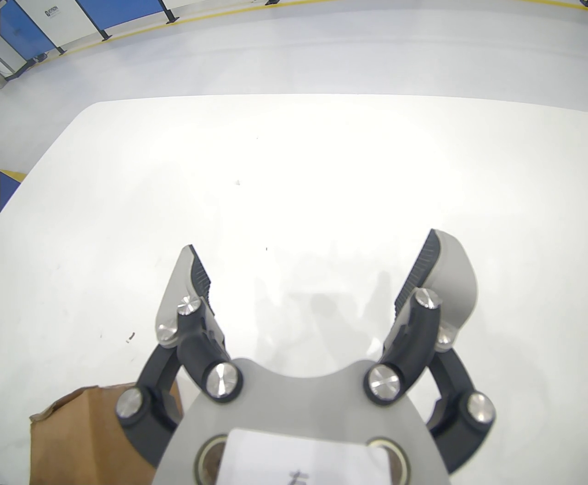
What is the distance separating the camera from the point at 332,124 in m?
0.313

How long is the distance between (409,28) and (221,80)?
152.1 cm

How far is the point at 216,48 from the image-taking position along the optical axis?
2.026 meters

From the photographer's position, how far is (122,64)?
237.5cm

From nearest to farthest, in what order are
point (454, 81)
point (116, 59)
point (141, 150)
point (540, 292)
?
point (540, 292) < point (141, 150) < point (454, 81) < point (116, 59)

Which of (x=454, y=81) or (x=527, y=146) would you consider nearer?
(x=527, y=146)

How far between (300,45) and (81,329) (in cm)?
224.8

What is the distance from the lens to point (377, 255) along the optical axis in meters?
0.216

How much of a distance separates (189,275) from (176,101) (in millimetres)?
469

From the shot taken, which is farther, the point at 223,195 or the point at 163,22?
the point at 163,22

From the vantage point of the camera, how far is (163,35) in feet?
8.312

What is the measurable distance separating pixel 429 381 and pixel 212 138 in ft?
1.308

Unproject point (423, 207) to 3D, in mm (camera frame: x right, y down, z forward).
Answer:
(130, -23, 232)

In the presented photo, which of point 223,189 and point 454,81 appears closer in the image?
point 223,189

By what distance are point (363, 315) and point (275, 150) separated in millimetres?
235

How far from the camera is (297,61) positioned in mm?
1658

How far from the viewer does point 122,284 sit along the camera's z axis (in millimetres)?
248

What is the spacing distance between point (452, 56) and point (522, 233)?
1.807 meters

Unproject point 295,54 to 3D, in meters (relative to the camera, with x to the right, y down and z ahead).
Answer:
(-0.041, -1.392, 1.708)

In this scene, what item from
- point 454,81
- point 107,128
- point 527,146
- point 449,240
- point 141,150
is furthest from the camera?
point 454,81

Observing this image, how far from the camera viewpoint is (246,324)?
0.205m

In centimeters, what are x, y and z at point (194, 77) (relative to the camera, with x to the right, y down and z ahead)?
(-93.5, -133.6, 185.9)

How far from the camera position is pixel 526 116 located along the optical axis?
0.266 m
